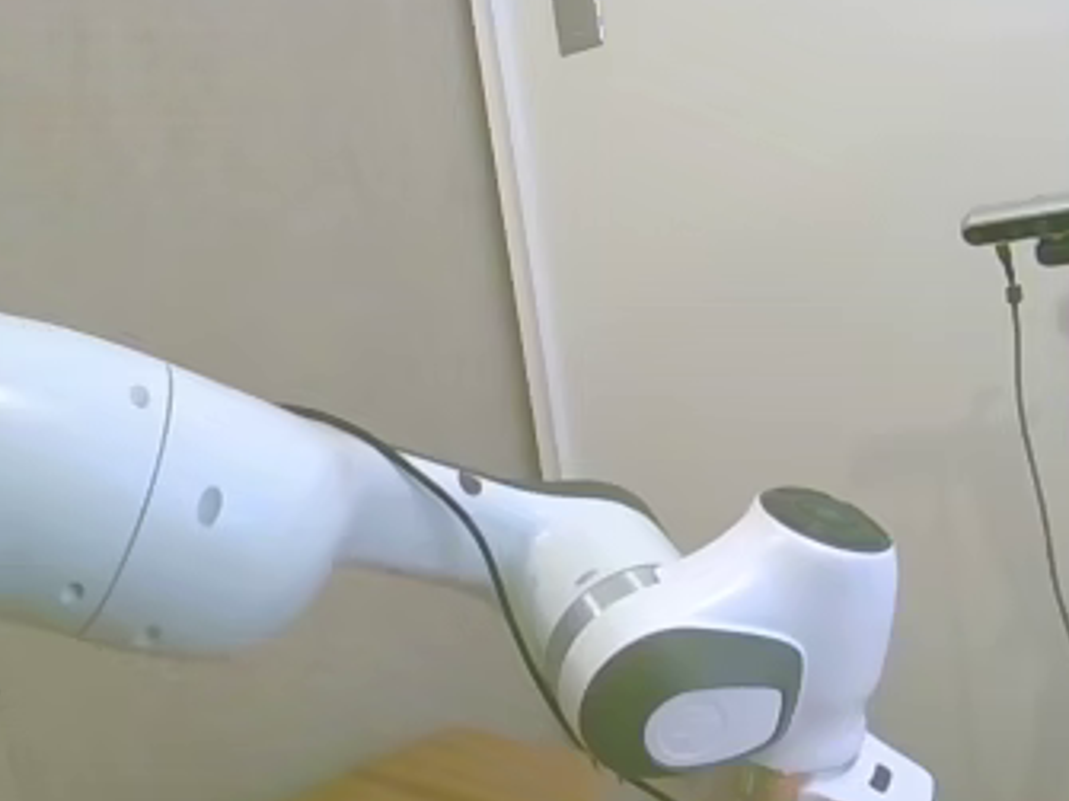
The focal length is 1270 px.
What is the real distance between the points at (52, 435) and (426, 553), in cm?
22.6
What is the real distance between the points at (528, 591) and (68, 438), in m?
0.263
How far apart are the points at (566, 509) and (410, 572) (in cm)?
8.8
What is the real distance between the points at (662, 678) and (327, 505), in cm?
17.0
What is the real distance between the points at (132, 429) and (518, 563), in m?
0.247
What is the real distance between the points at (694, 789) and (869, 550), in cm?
18.7
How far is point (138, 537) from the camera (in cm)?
44.0
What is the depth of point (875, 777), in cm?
67.7
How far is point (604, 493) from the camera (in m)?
0.678
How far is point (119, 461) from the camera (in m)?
0.430
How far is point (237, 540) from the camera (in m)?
0.452
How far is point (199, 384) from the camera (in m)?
0.465
